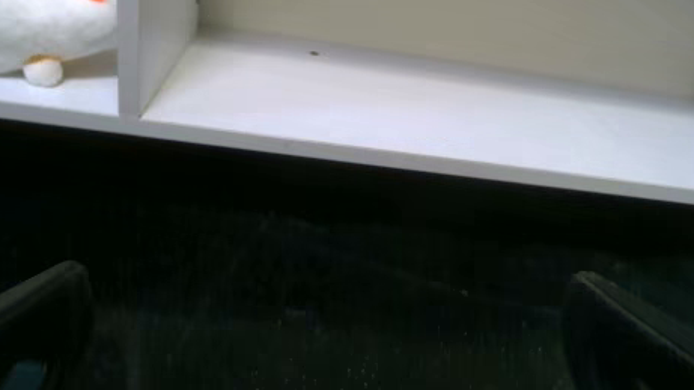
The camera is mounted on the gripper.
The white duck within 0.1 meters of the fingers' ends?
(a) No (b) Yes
a
